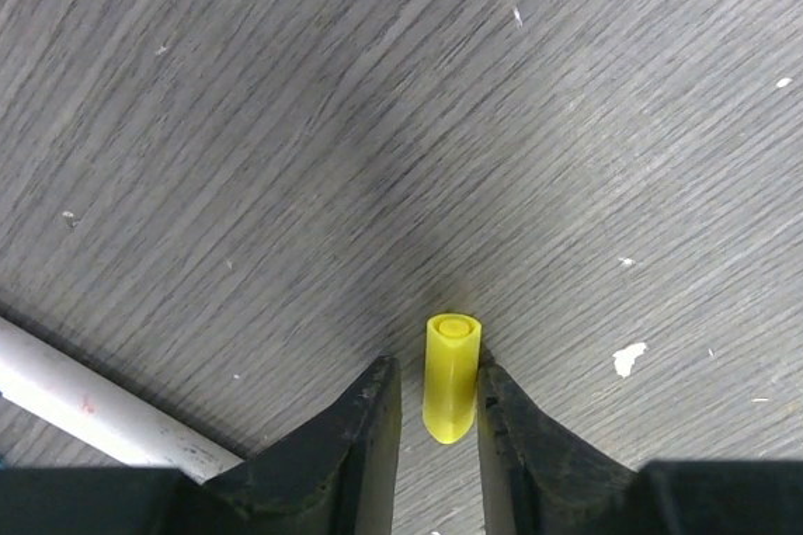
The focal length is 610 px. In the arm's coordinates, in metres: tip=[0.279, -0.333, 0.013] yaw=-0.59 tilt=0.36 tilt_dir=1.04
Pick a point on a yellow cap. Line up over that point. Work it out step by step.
Yellow cap: at (454, 330)
Going straight down, the gripper lands at: (437, 368)
Gap right in the picture ≈ 0.004 m
Gap up in the picture ≈ 0.015 m
Picture right, in the arm's axes = (cos(yaw), sin(yaw)) = (cos(-0.59), sin(-0.59)) = (0.831, -0.556)
Picture up, in the arm's axes = (-sin(yaw), cos(yaw)) = (0.556, 0.831)
Move = gap right · picture right + gap up · picture up = 0.004 · (0.831, -0.556) + 0.015 · (0.556, 0.831) = (0.012, 0.010) m
Target = tip + move = (0.279, -0.333) + (0.012, 0.010) = (0.291, -0.323) m
Length of the move = √(0.012² + 0.010²) = 0.016 m
Lined up before the move (within 0.02 m)? 0.016 < 0.02, so yes
